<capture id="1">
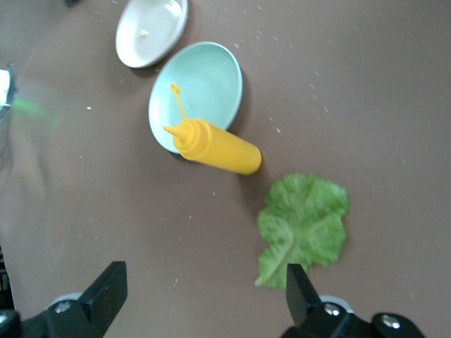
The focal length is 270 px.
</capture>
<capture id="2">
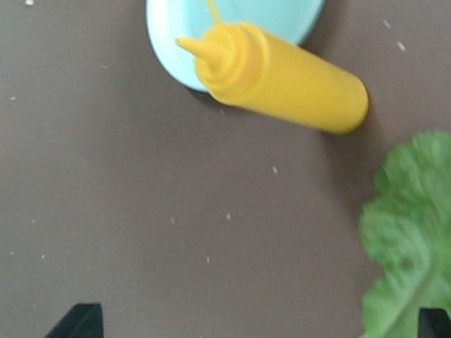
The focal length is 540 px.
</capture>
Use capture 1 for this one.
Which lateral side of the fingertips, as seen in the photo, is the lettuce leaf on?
right
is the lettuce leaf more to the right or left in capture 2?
right
